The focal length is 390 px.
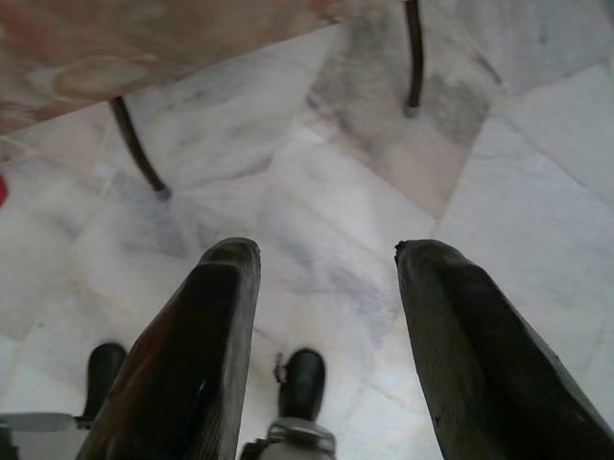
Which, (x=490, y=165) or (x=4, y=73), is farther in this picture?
(x=490, y=165)

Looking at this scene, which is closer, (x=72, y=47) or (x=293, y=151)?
(x=72, y=47)

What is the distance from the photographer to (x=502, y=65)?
69.3cm

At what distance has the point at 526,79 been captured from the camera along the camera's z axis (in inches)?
27.20

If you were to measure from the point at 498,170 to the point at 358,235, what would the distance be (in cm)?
27.3

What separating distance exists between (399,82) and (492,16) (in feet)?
0.709

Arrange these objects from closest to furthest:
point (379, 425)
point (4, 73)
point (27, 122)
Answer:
1. point (4, 73)
2. point (27, 122)
3. point (379, 425)

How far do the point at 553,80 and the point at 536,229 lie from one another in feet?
0.897

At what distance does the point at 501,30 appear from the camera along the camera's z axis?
70.0 cm

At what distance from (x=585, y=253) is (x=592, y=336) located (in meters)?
0.140

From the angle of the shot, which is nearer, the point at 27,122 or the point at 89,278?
the point at 27,122

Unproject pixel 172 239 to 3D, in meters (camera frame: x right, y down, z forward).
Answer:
(-0.235, 0.022, 0.669)

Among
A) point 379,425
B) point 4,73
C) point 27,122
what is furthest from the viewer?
point 379,425

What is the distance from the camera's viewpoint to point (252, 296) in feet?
0.305

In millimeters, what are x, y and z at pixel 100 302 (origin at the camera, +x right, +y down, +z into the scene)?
(-354, 130, 656)

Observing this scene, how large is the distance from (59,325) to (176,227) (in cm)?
25.5

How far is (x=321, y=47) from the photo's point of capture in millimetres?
702

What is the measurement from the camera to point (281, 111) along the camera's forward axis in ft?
2.272

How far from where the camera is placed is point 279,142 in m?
0.686

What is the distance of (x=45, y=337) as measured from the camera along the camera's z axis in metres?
0.649

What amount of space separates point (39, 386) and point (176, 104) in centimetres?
53.2

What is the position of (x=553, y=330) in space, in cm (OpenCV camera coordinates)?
(41.5, 17.5, 64.8)

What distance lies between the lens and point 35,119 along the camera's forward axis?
0.435m
